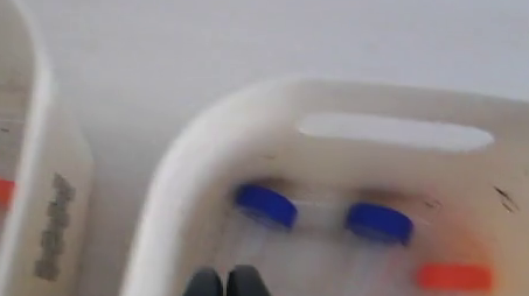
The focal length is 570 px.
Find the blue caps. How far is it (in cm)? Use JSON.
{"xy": [264, 205], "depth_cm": 30.0}
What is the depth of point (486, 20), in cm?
36.5
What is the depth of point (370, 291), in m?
0.314
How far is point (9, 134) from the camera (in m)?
0.334
